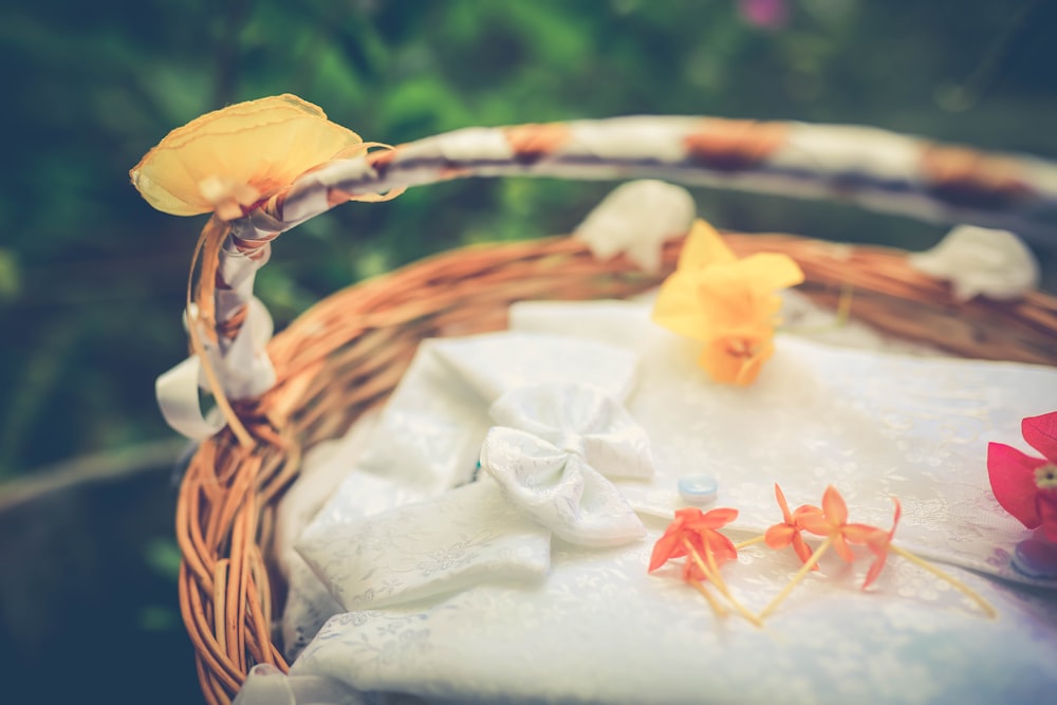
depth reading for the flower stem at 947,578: 238 mm
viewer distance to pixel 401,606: 254 mm
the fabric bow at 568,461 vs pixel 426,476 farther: pixel 426,476
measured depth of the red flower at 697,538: 250 mm
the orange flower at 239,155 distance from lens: 241 mm
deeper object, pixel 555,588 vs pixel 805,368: pixel 805,368
